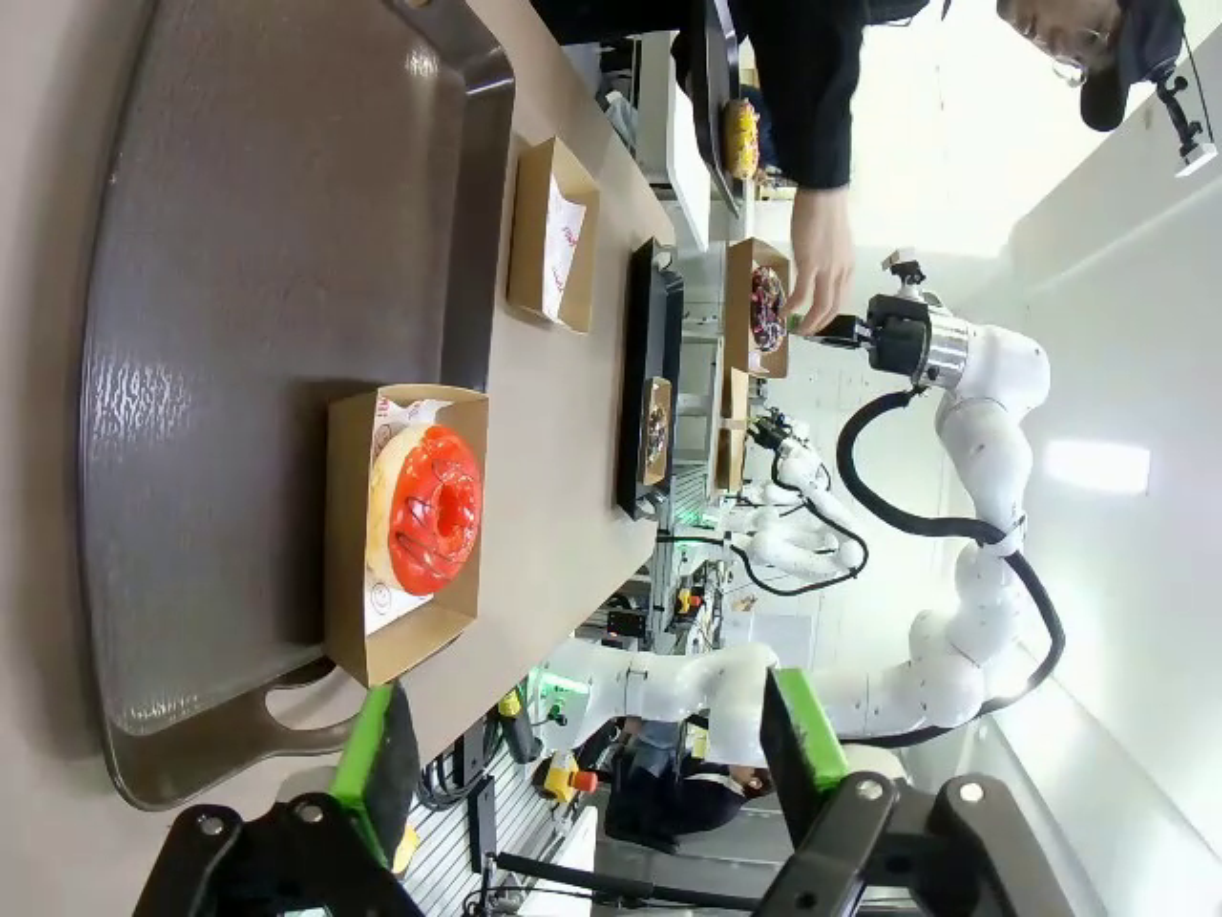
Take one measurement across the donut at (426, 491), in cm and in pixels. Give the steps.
Physical size ≈ 8.9 cm
Edge pixels: (419, 595), (431, 427)
Size in the image = sqrt((431 - 419)^2 + (595 - 427)^2) = 168 px
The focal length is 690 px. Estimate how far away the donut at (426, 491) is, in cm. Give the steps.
Distance = focal length * physical size / size in the image = 690 * 8.9 / 168 = 36.6 cm
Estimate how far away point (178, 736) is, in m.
0.218
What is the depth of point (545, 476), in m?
0.638
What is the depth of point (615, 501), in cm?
91.3
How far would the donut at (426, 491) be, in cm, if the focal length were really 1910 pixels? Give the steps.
Distance = focal length * physical size / size in the image = 1910 * 8.9 / 168 = 101.2 cm
